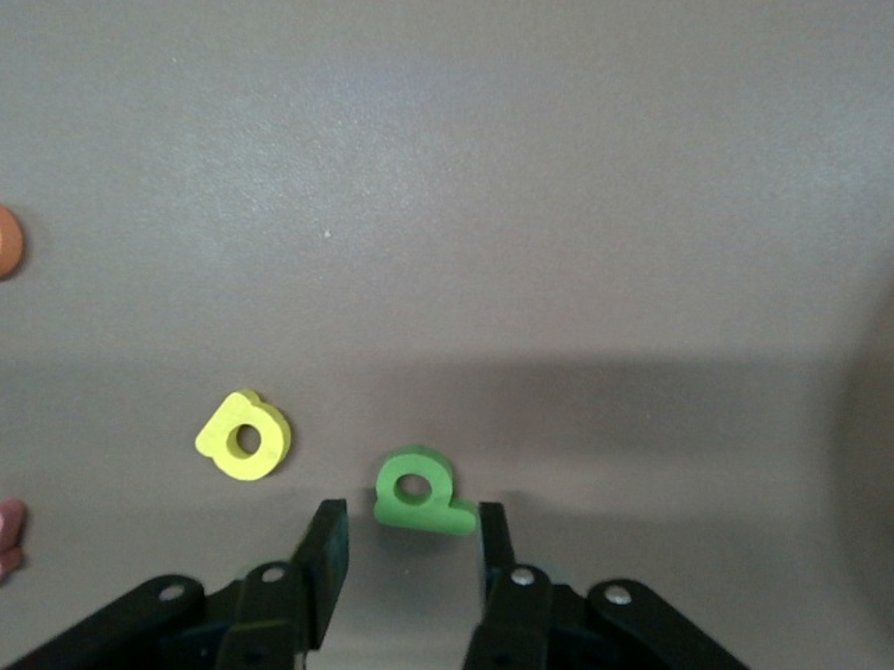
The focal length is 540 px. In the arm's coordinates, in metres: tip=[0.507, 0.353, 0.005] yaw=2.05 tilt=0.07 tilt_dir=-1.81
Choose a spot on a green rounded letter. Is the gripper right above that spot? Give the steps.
Green rounded letter: at (419, 492)
Going straight down, the gripper lands at: (417, 525)
Error right in the image ~ 0.001 m
Error up in the image ~ 0.008 m
Image right, in the arm's axes = (cos(yaw), sin(yaw)) = (cos(2.05), sin(2.05)) = (-0.461, 0.887)
Image up, in the arm's axes = (-sin(yaw), cos(yaw)) = (-0.887, -0.461)
Move = error right * image right + error up * image up = 0.001 * (-0.461, 0.887) + 0.008 * (-0.887, -0.461) = (-0.008, -0.003) m
Target = tip + move = (0.507, 0.353) + (-0.008, -0.003) = (0.499, 0.350) m
Length of the move = sqrt((-0.008)**2 + (-0.003)**2) = 0.009 m
Lined up (within 0.02 m)? 0.009 < 0.02, so yes
